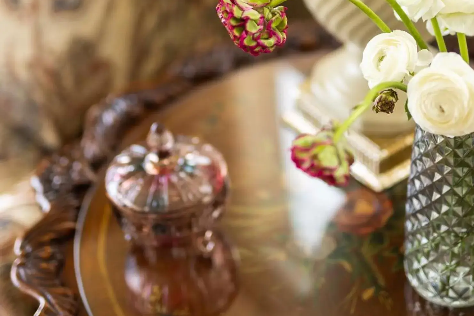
From the camera's point of view, which is nearer: the surface at (407, 294) or the white ranunculus flower at pixel (448, 97)? Format: JSON
Answer:
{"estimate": "white ranunculus flower at pixel (448, 97)"}
hey which is further back, the surface at (128, 120) or the diamond-patterned vase at pixel (457, 216)
Format: JSON
Answer:
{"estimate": "surface at (128, 120)"}
Tell me the distance from the camera to the surface at (86, 194). Use feet. Format: JSON
Answer:
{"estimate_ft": 4.3}
Depth estimate for the surface at (278, 68), please. Use feet. Format: JSON
Answer:
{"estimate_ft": 5.0}
